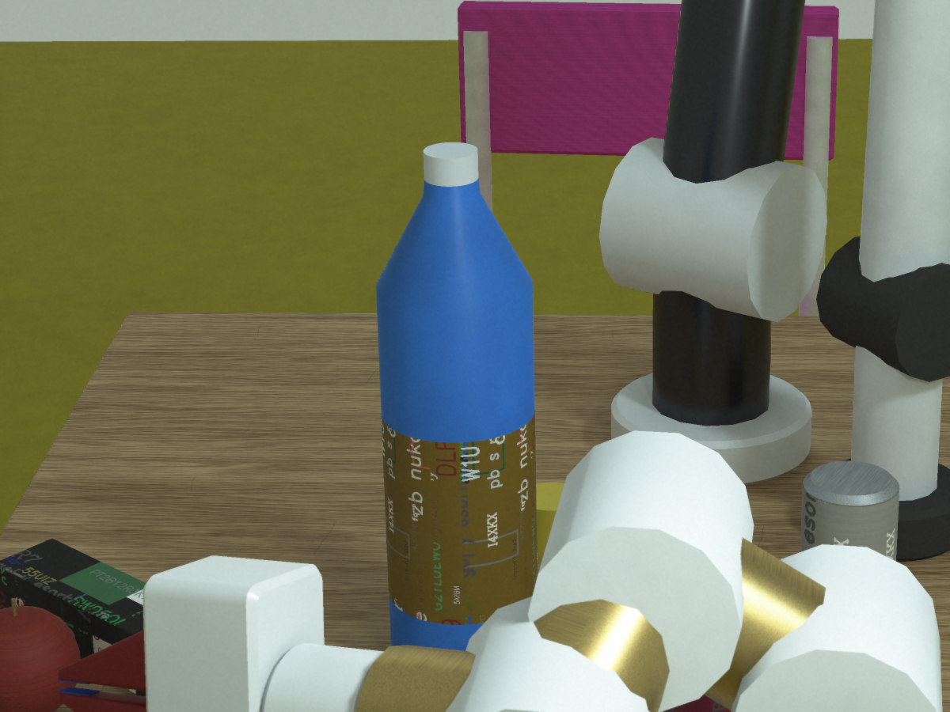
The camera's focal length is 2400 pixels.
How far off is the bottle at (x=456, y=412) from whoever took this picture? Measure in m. 1.33 m.
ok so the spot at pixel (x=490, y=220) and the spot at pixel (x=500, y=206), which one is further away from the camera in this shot The spot at pixel (x=500, y=206).
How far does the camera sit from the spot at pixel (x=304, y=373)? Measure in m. 1.83 m.
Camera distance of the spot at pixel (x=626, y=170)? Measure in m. 1.61 m.
